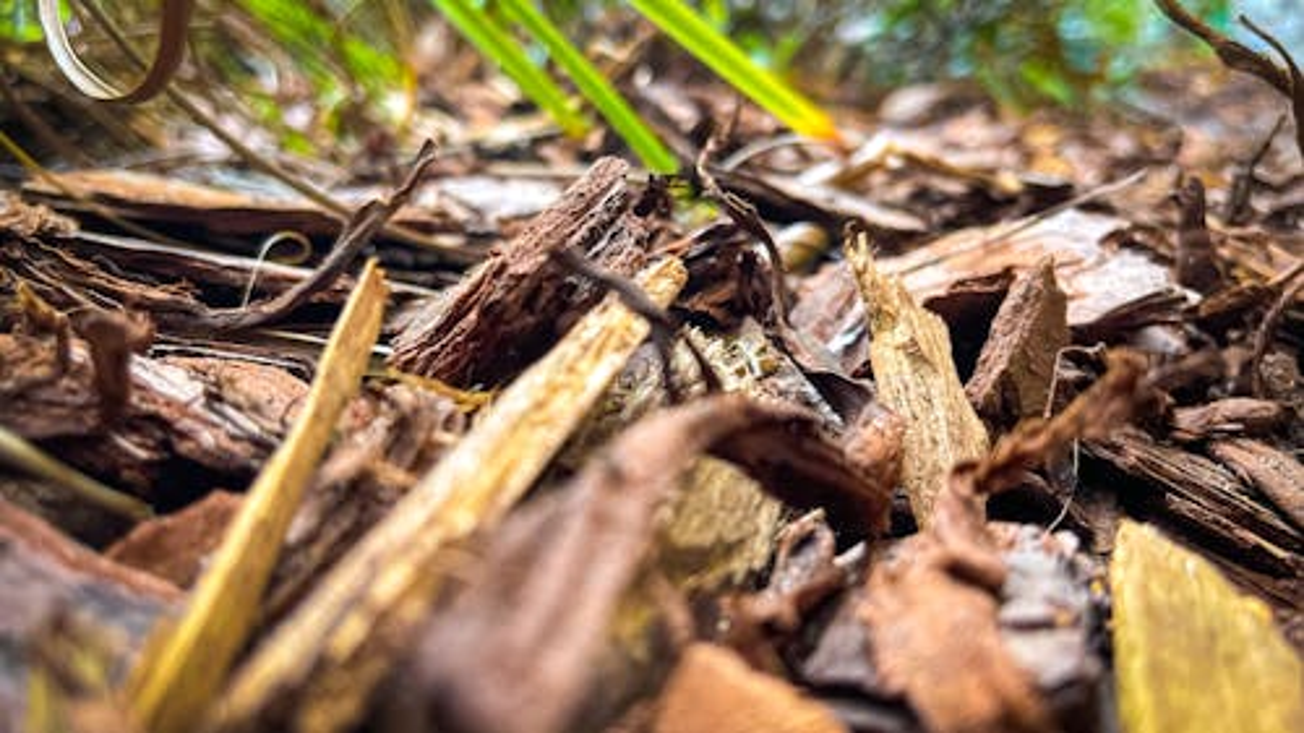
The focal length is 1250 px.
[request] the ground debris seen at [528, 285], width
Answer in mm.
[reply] 17
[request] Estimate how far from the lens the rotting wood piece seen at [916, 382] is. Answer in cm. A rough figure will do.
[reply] 21
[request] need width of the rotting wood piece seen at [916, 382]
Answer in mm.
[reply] 13
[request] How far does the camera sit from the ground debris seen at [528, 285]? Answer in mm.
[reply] 200
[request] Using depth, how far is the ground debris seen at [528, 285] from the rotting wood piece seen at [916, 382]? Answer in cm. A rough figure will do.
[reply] 7
